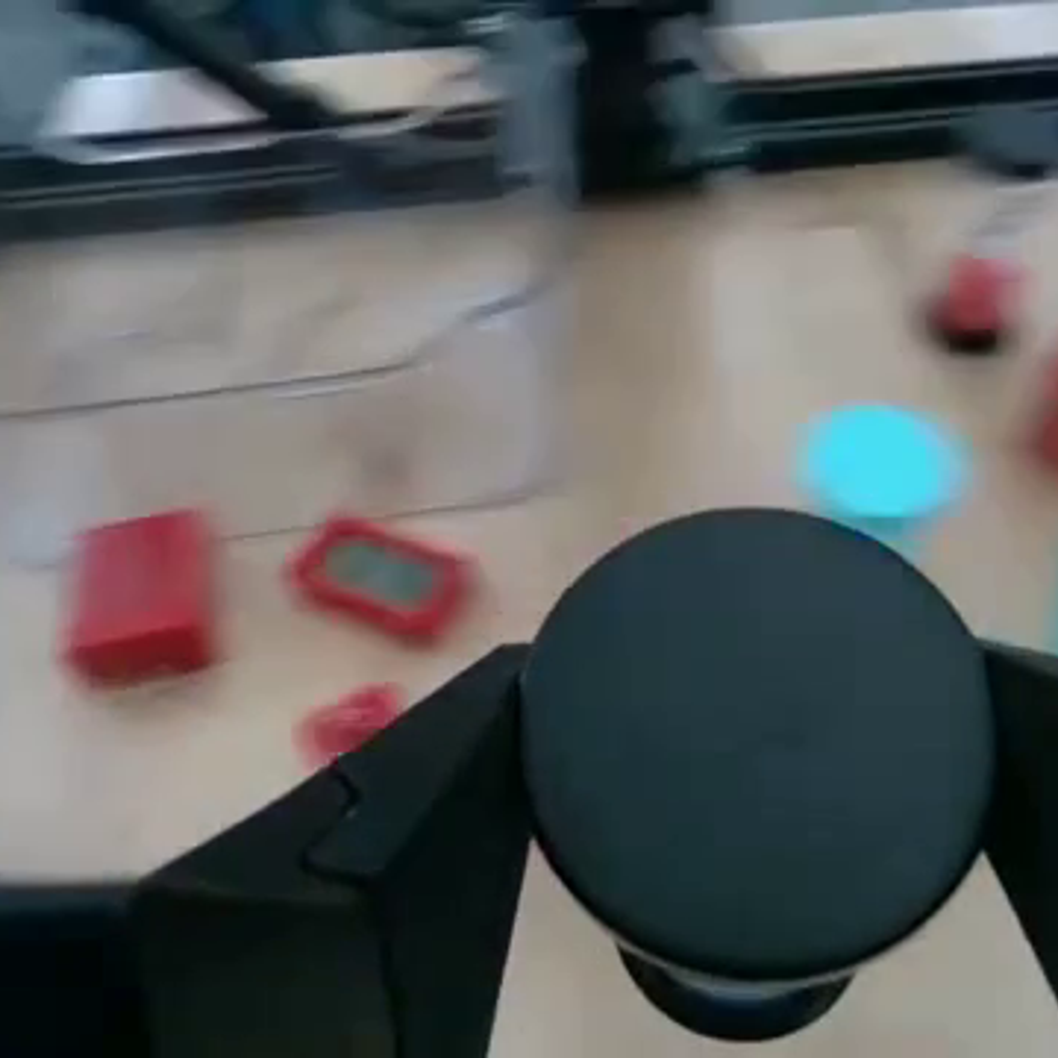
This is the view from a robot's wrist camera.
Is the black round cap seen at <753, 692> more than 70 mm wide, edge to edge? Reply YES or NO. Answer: NO
